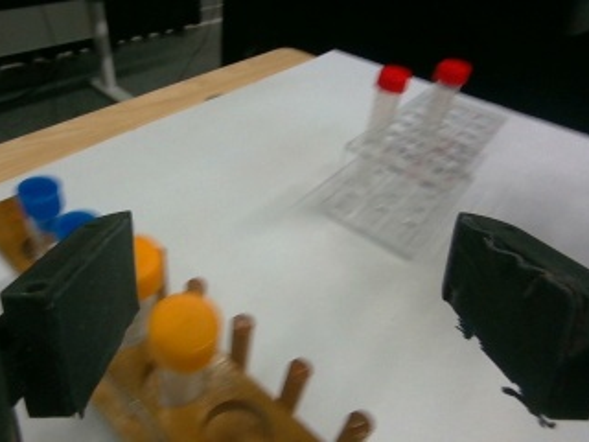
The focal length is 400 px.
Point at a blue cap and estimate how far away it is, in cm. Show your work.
Location: (41, 201)
Opposite edges: (25, 207), (59, 190)
Apparent size = sqrt((59 - 25)**2 + (207 - 190)**2) = 38 px
True size ~ 1.4 cm
Depth = focal length * true size / apparent size = 400 * 1.4 / 38 = 14.7 cm
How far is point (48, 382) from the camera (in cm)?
6.5
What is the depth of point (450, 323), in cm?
27.3
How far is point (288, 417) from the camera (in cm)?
13.6
